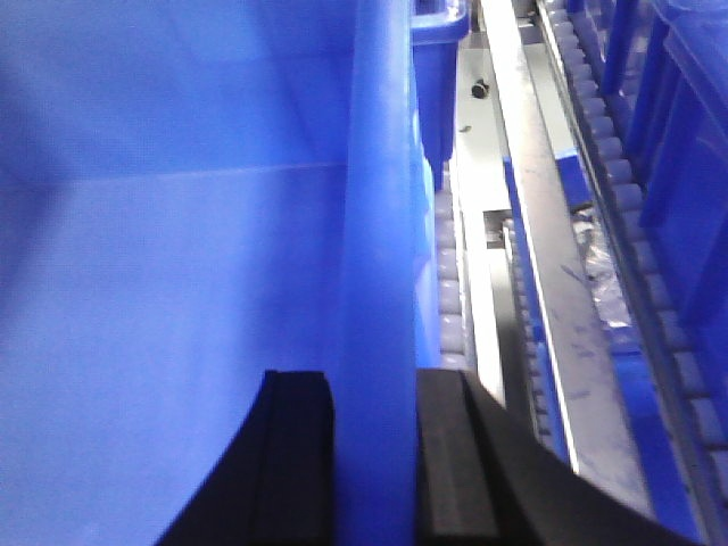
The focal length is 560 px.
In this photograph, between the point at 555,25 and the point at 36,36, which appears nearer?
the point at 36,36

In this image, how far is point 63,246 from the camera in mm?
328

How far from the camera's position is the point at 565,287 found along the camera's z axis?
418mm

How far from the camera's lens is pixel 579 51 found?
2.275 feet

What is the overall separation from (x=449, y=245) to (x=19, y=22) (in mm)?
302

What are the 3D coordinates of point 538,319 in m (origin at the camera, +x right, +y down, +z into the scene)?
(0.127, 0.045, 0.407)

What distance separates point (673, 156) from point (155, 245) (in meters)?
0.353

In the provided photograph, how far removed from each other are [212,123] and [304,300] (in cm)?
10.9

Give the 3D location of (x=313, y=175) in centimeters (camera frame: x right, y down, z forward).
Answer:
(-3.0, -5.0, 34.4)

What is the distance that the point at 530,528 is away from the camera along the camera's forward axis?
0.218ft

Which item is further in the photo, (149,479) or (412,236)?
(149,479)

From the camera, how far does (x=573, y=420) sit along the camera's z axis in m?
0.349

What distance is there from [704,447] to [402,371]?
35.5cm

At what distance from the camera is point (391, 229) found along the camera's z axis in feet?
0.448

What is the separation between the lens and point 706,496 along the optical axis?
1.139 feet

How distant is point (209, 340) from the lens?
0.942 feet

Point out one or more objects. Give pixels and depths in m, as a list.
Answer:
- steel rail (535, 228): 0.462 m

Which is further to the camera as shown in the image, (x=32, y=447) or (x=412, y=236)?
(x=32, y=447)
